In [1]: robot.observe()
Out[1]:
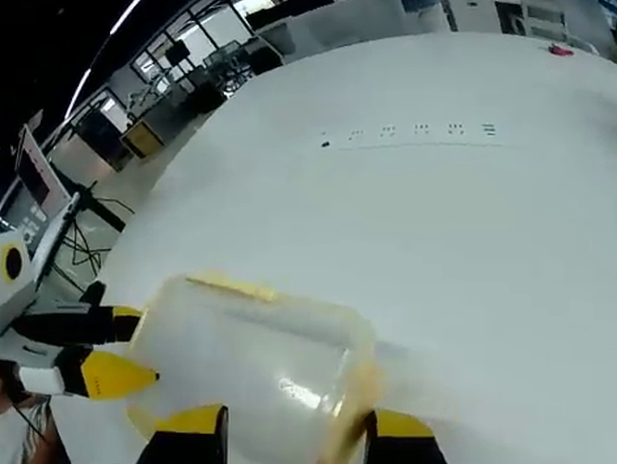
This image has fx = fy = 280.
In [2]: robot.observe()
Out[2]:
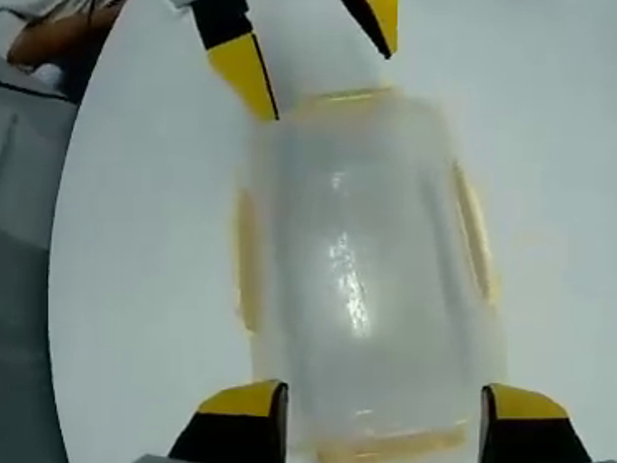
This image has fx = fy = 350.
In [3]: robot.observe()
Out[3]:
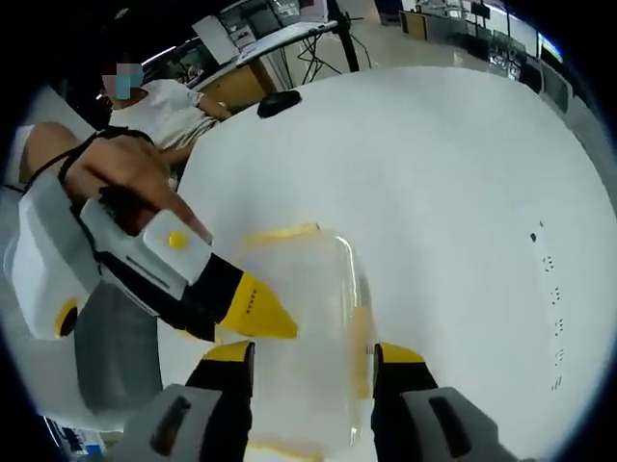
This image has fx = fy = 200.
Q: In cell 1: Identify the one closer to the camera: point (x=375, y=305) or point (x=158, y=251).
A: point (x=375, y=305)
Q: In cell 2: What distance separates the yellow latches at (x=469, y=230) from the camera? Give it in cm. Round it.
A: 22
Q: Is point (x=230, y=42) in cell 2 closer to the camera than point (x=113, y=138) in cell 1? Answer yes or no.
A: Yes.
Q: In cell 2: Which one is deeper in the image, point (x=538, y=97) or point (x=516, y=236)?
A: point (x=538, y=97)
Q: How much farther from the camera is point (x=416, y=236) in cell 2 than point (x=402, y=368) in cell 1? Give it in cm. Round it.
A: 7
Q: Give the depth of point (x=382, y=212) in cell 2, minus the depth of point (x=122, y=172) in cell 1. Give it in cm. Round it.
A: -381
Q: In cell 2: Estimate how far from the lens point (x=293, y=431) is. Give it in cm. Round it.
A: 20
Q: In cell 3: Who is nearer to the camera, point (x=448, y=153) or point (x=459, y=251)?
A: point (x=459, y=251)
